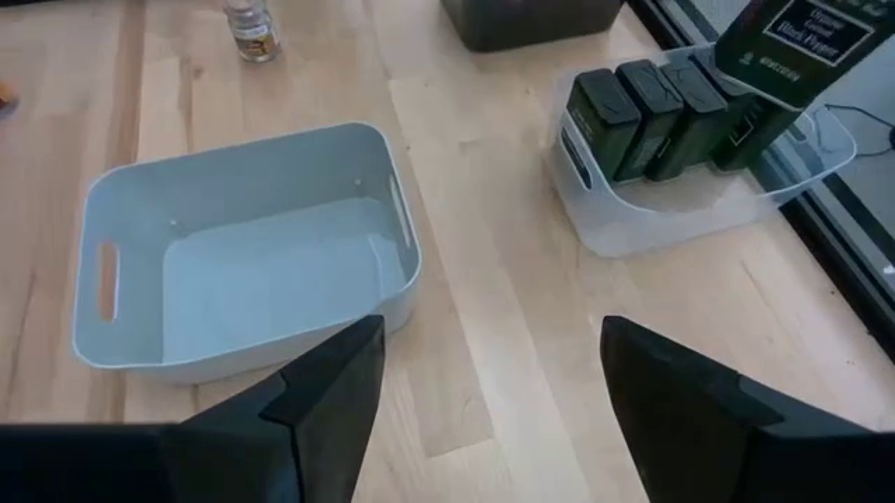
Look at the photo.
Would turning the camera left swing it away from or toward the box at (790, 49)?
Away from
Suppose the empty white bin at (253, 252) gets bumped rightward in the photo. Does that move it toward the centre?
Yes
